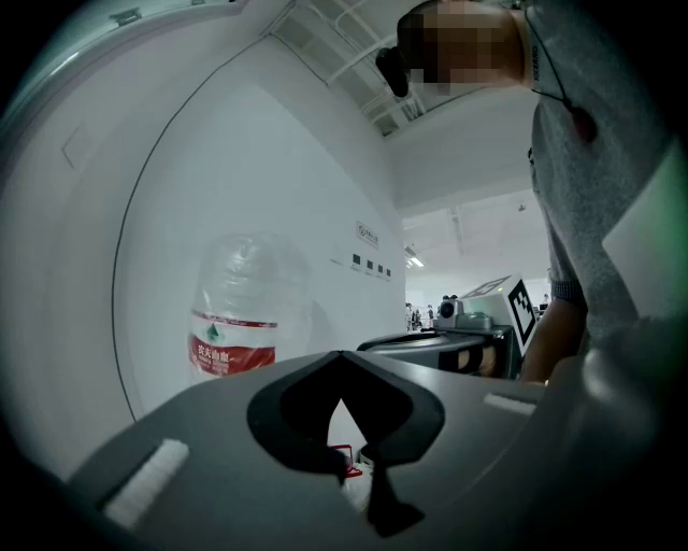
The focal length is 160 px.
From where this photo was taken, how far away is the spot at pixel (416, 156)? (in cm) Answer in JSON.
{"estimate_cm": 150}
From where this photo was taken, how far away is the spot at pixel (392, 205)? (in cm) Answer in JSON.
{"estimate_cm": 150}
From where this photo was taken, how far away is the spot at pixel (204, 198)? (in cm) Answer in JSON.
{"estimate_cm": 35}
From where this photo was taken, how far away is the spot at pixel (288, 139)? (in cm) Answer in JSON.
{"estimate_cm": 63}
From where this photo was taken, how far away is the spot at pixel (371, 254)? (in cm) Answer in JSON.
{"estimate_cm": 106}
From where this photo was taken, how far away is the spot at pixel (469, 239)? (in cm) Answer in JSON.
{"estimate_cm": 404}
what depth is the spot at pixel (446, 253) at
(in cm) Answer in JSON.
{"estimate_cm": 496}
